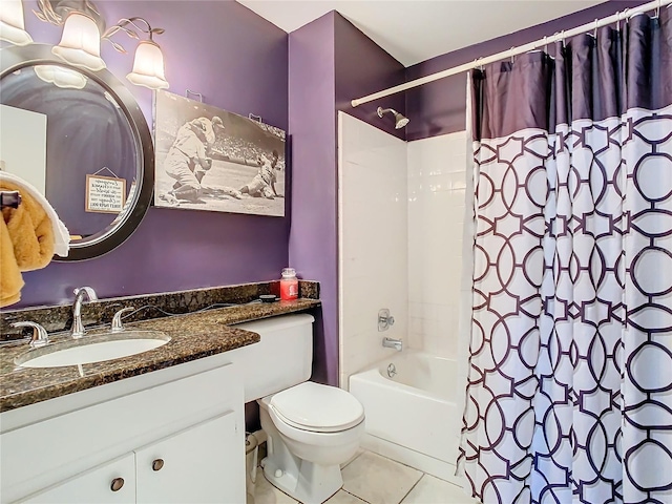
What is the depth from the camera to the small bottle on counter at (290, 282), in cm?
209.2
